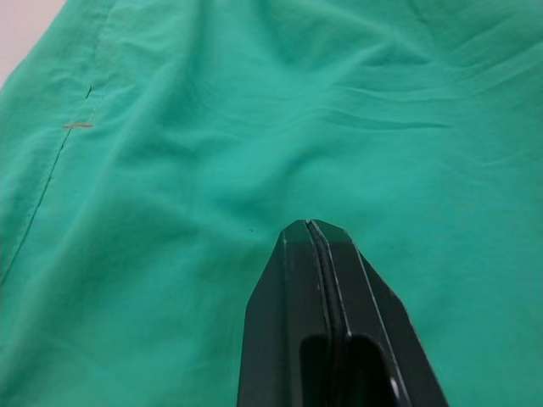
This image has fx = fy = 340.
point column 65, row 100 camera range = 11.9 cm.
Distance (point column 179, row 156, point column 205, row 74) = 3.9 cm.
estimated 3D distance, point column 331, row 244 to point column 65, row 100 = 11.0 cm.
